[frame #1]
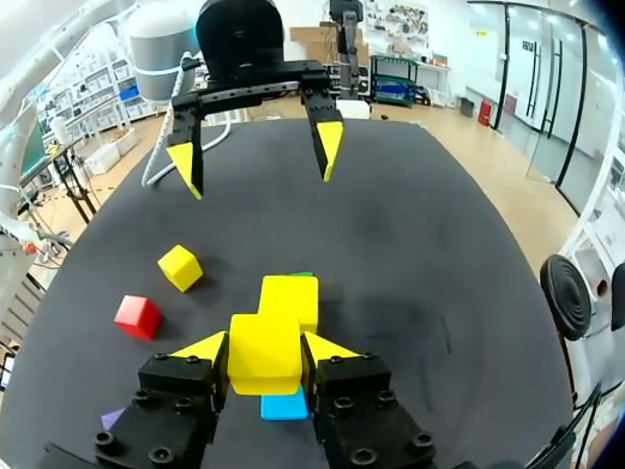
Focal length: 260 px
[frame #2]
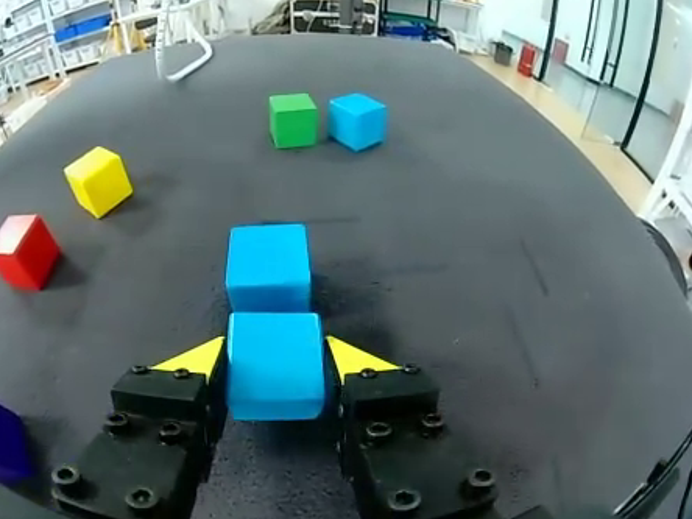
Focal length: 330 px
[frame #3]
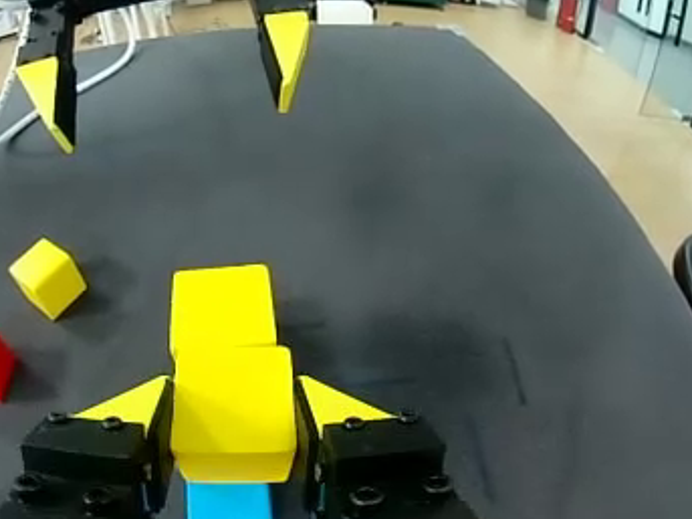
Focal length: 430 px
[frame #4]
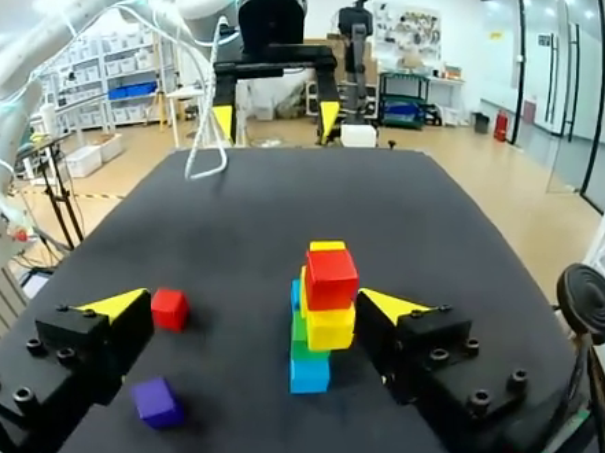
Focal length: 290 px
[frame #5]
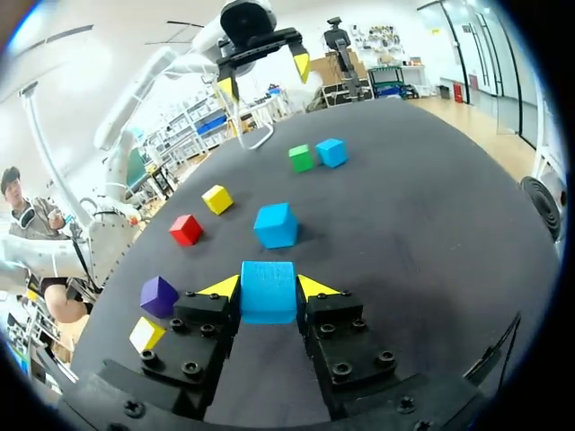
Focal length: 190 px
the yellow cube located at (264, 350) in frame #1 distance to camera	8.8 centimeters.
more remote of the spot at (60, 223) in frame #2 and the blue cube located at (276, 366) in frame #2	The spot at (60, 223) in frame #2.
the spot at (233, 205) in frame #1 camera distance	32.7 centimeters.
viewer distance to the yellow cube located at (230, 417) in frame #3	8.9 centimeters.
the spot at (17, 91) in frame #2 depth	217.5 centimeters.
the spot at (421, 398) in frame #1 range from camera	15.8 centimeters.
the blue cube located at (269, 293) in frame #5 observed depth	8.9 centimeters.
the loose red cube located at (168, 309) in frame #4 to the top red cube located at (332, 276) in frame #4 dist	17.0 centimeters.
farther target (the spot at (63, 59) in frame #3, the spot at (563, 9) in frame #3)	The spot at (563, 9) in frame #3.
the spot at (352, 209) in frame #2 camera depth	18.5 centimeters.
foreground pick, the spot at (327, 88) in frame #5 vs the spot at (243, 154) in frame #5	The spot at (243, 154) in frame #5.
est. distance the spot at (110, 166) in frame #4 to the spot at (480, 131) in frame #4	520.4 centimeters.
